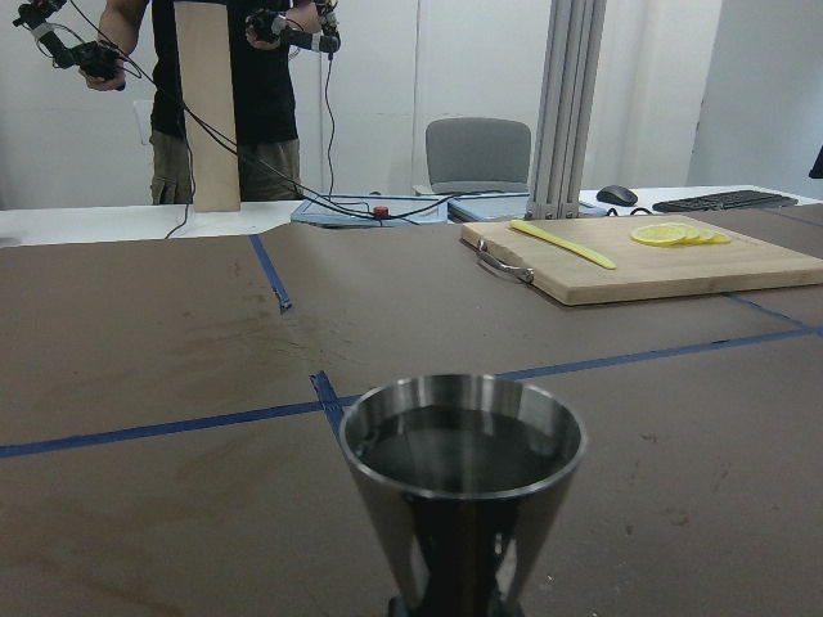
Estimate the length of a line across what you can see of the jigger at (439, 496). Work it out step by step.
True size ≈ 5.1 cm
Opposite edges: (361, 496), (562, 496)
Size in pixels = 562 - 361 = 201 px
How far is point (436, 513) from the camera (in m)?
0.141
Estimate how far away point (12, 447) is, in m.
0.303
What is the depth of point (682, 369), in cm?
41.4
